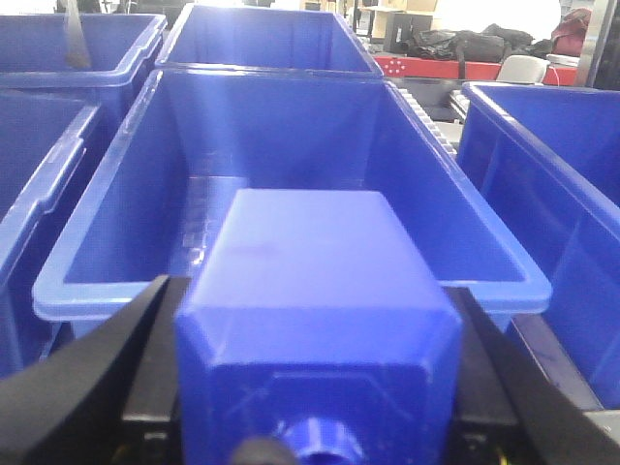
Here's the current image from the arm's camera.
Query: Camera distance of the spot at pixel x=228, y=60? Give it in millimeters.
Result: The estimated depth of the spot at pixel x=228, y=60 from the camera is 1114mm.
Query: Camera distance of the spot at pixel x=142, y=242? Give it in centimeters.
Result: The spot at pixel x=142, y=242 sits 52cm from the camera.
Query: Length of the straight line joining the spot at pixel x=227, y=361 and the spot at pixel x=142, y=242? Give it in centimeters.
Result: The spot at pixel x=227, y=361 and the spot at pixel x=142, y=242 are 48cm apart.
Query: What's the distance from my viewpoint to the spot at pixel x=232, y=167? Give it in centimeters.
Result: The spot at pixel x=232, y=167 is at a depth of 76cm.
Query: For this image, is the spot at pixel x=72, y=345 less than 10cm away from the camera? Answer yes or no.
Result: yes
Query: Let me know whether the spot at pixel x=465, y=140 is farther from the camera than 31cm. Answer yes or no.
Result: yes
